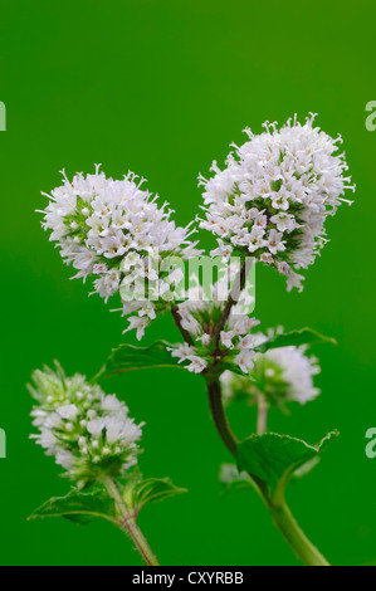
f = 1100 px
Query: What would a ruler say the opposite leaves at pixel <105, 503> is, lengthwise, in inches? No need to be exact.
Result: Around 1 in long.
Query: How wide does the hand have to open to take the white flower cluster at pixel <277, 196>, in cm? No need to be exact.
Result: Roughly 2 cm.
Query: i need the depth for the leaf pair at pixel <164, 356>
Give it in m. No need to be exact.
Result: Close to 0.19 m.
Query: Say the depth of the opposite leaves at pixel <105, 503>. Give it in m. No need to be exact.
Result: About 0.19 m from the camera.
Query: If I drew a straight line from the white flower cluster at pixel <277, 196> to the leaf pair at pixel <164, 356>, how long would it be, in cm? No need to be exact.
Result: Around 3 cm, point to point.
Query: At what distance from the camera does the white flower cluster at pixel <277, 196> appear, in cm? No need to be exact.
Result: I'd say 17 cm.
